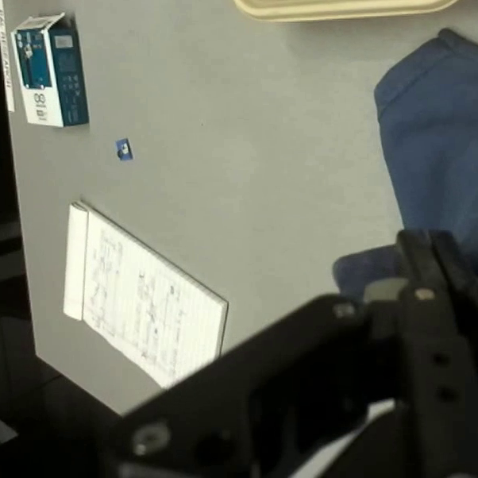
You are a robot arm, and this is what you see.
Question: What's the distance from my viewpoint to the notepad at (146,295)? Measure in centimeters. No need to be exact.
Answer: 53 cm

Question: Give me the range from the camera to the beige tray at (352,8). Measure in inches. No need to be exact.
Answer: 11 in

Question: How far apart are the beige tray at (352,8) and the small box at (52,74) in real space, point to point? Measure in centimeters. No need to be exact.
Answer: 33 cm

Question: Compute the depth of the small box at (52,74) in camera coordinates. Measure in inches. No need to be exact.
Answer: 20 in

